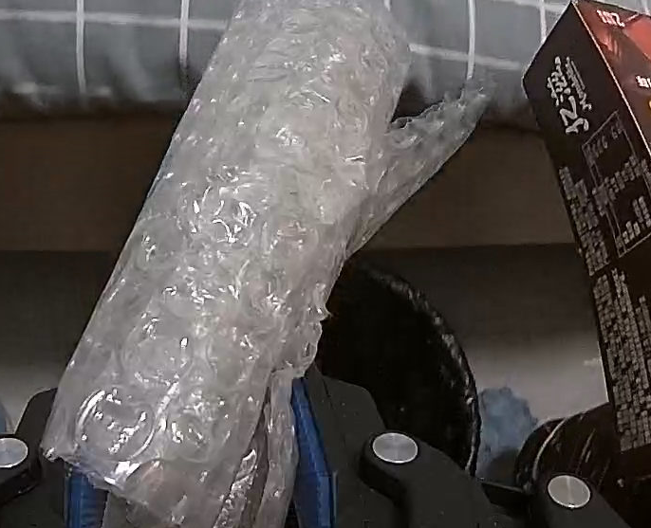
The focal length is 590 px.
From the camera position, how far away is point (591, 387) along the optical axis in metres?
0.807

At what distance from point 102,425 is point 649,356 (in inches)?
5.80

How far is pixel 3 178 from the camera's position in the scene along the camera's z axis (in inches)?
12.77

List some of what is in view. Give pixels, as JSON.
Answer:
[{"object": "black mesh trash bin", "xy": [402, 333]}]

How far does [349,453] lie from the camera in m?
0.084

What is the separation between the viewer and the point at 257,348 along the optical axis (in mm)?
86

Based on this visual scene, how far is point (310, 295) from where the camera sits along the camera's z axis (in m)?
0.098

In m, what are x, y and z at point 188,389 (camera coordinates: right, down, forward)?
(-0.018, 0.018, 0.078)

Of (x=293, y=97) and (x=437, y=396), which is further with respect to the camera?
(x=437, y=396)

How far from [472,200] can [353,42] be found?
1.125 ft

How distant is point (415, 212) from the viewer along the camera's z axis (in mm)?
451

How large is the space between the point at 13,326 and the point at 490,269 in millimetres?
648

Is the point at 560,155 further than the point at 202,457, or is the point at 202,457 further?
the point at 560,155

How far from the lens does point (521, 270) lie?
84.6 centimetres

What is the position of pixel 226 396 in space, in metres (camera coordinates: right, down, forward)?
(-0.013, 0.019, 0.080)

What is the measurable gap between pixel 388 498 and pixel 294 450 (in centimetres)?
2.1

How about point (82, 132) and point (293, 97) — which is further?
point (82, 132)

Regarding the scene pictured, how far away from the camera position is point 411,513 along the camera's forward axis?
70mm
